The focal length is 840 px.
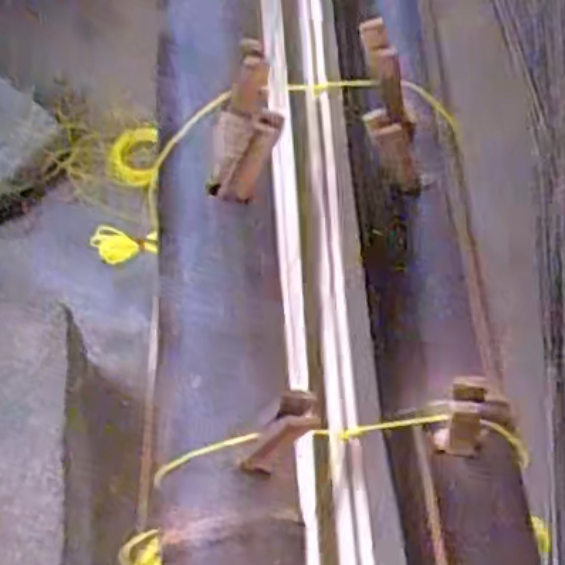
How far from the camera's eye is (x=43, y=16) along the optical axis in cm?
131.9

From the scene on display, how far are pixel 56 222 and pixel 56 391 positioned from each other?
481 millimetres

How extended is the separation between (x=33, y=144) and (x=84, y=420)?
1.901ft

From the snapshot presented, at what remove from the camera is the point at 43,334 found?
1.11 metres

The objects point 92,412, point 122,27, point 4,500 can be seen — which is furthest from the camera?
point 122,27

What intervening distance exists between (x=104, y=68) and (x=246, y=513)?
116.5cm

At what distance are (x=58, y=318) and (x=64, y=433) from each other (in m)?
0.16

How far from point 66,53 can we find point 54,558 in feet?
2.59

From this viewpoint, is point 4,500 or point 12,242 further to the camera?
point 12,242

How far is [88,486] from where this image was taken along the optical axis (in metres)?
1.06

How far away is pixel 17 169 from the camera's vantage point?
4.869 ft

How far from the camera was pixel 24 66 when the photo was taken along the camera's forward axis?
4.638 feet

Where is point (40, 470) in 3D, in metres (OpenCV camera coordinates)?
(-0.297, 0.231, 1.024)

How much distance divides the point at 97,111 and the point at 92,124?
0.03 m

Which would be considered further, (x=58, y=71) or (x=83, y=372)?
(x=58, y=71)

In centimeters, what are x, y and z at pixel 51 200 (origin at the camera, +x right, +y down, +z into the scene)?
(-40.8, -14.2, 151.7)

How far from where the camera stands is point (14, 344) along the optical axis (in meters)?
1.08

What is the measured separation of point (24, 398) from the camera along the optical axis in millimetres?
1064

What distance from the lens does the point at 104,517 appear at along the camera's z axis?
3.456ft

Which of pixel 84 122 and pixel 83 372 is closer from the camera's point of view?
pixel 83 372

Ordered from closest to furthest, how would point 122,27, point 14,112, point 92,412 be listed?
point 92,412
point 122,27
point 14,112

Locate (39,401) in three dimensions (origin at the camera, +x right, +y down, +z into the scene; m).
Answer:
(-0.310, 0.151, 1.070)

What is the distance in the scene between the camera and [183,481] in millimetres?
354
